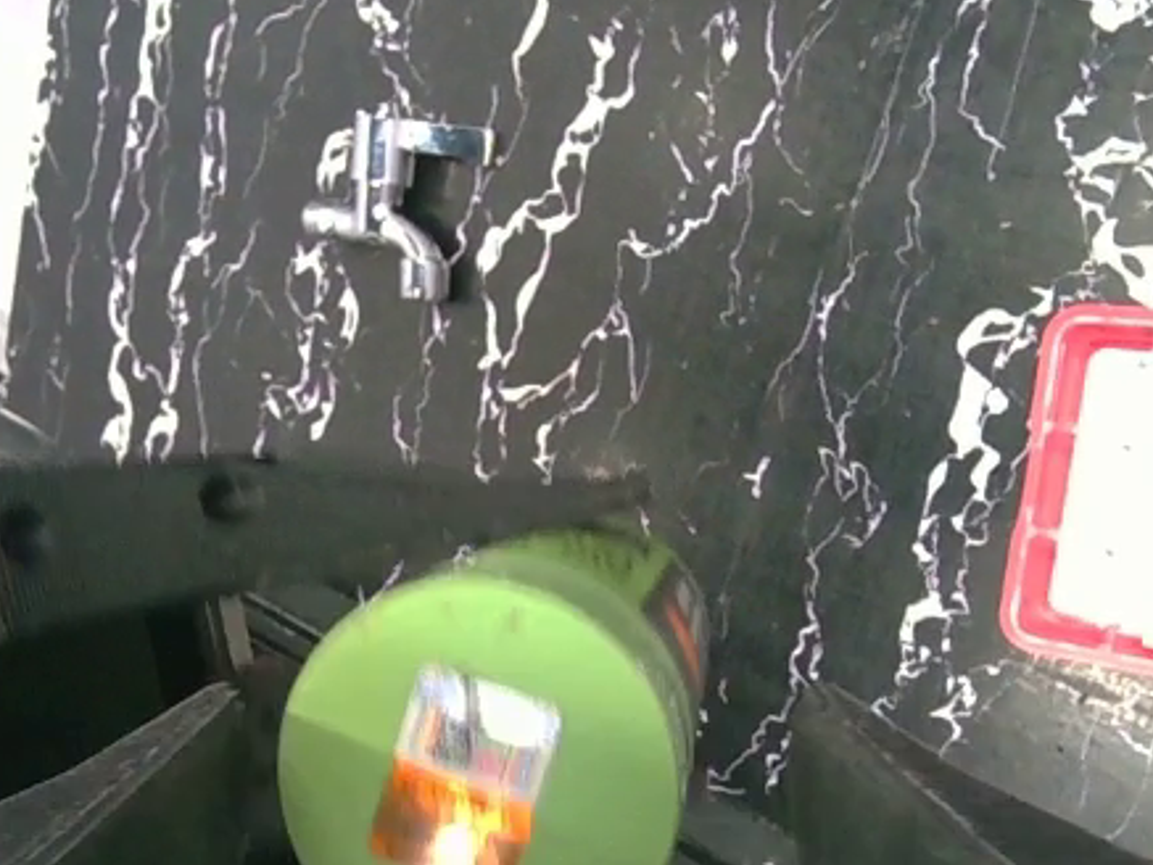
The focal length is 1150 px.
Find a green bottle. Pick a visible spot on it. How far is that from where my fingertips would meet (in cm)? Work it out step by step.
Where the fingertips would meet: at (517, 707), depth: about 14.9 cm
Green bottle: at (494, 700), depth: about 13.5 cm
Forward = object depth - fingertip depth = 13.5 - 14.9 = -1.4 cm
Right of the fingertips: about -0.3 cm
Down from the fingertips: about -0.3 cm
Distance = sqrt(forward^2 + right^2 + down^2) = sqrt((-1.4)^2 + (-0.3)^2 + (-0.3)^2) = 1.5 cm
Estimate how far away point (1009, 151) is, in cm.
38.6
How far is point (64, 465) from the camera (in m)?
0.151
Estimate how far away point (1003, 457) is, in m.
0.397
